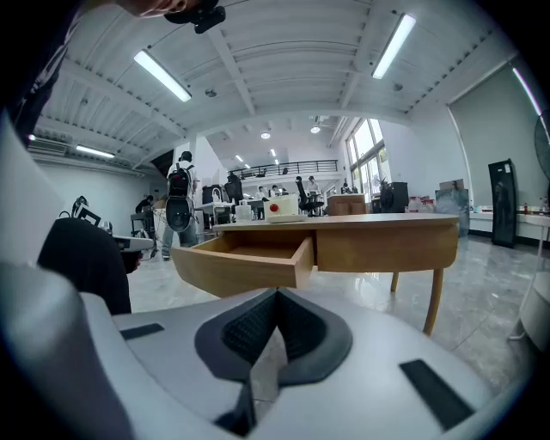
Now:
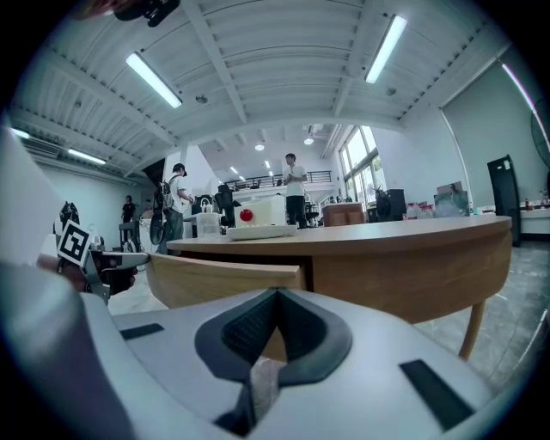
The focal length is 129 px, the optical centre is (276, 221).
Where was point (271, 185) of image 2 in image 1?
[277, 173]
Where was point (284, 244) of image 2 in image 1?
[303, 224]
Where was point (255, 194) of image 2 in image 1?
[261, 183]
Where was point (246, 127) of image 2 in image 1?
[254, 118]
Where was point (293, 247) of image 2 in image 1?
[307, 225]
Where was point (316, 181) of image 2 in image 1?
[322, 170]
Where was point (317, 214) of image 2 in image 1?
[322, 203]
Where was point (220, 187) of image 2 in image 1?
[230, 177]
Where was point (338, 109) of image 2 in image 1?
[345, 102]
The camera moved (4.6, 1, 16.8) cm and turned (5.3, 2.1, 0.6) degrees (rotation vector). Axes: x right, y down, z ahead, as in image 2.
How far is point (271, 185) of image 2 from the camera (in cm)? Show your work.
In image 1: (277, 173)
Lens distortion: small
Corrected for the turn = (277, 173) rotated by (-5.3, -2.1, -0.6) degrees = (272, 186)
Shift in x = 272 - 271 = 1 px, too small to triangulate
Depth ≈ 636.8 cm
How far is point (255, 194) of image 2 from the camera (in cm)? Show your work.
In image 1: (261, 183)
Lens distortion: small
Corrected for the turn = (261, 183) rotated by (-5.3, -2.1, -0.6) degrees = (256, 196)
Shift in y = 196 - 194 = 2 px, too small to triangulate
Depth ≈ 665.4 cm
